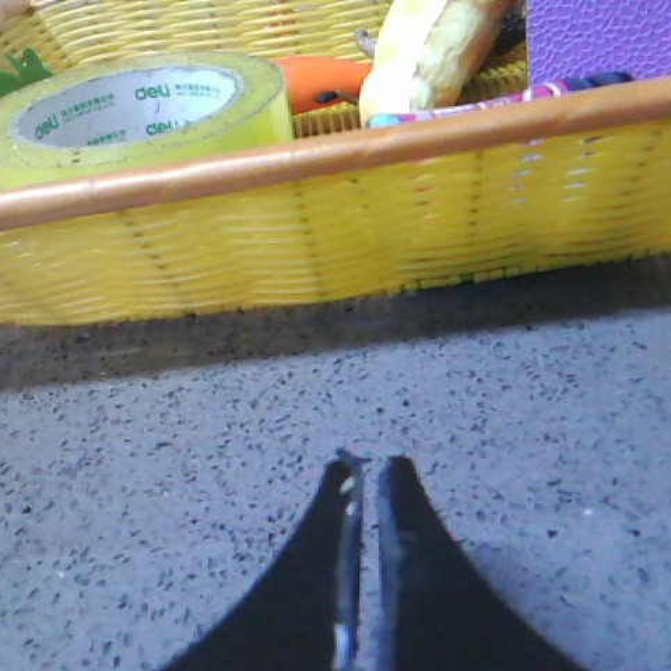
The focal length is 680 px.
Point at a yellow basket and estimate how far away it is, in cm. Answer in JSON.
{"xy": [371, 210], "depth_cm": 17.9}
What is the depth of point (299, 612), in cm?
7.2
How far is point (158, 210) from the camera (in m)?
0.17
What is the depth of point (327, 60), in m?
0.32
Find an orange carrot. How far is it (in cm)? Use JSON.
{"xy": [322, 81], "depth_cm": 32.1}
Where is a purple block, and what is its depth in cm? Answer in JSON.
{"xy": [605, 35], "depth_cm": 27.5}
